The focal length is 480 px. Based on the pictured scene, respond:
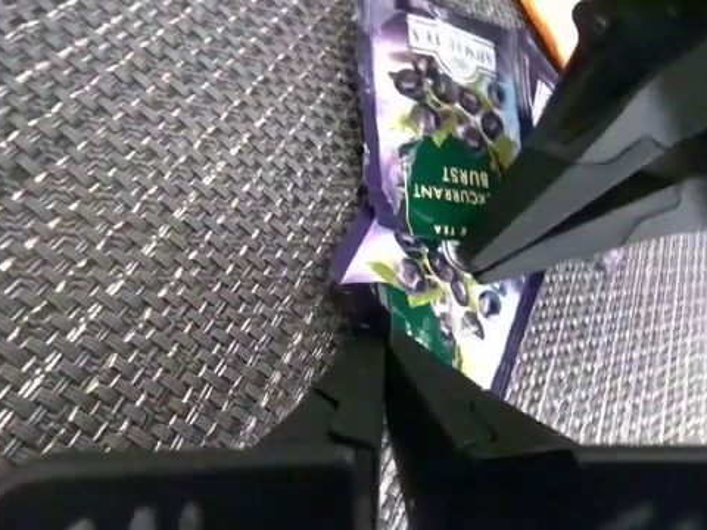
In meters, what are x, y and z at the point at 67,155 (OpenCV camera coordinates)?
(-0.055, -0.021, 0.089)

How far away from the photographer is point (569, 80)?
0.133m

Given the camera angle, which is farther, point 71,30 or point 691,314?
point 691,314

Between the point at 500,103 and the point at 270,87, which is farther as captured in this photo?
the point at 500,103

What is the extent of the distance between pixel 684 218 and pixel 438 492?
100mm

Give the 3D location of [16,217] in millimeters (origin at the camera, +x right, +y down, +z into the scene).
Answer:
(-60, -9, 83)

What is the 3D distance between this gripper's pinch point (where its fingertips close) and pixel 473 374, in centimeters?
3.2

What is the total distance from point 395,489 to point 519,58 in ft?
0.501

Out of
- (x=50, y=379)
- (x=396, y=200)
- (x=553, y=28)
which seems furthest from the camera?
(x=553, y=28)

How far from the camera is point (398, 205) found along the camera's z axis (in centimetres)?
12.7

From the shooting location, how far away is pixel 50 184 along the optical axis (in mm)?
87

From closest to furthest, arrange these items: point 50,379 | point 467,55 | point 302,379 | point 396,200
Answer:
1. point 50,379
2. point 302,379
3. point 396,200
4. point 467,55

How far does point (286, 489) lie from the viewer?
0.114 ft

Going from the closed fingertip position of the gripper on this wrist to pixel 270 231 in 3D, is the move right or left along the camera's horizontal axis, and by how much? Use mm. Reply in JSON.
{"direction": "left", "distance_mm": 27}

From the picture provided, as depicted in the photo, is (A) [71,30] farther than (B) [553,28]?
No

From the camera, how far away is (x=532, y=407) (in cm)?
14.3

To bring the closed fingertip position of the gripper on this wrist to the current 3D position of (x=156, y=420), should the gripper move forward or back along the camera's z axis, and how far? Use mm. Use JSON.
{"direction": "back", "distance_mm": 22}

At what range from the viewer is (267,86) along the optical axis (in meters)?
0.118

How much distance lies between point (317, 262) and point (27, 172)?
0.061 m

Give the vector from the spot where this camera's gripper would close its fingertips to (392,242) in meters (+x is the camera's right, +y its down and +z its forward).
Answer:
(0.002, -0.024, 0.014)

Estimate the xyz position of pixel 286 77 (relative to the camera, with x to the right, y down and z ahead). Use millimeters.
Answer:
(-17, -48, 122)

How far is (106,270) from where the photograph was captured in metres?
0.089

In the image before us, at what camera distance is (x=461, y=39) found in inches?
6.24

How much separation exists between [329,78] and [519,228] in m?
0.065

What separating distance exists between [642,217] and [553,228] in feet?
0.070

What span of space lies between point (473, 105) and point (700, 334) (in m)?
0.161

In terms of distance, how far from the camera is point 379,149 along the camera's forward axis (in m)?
0.129
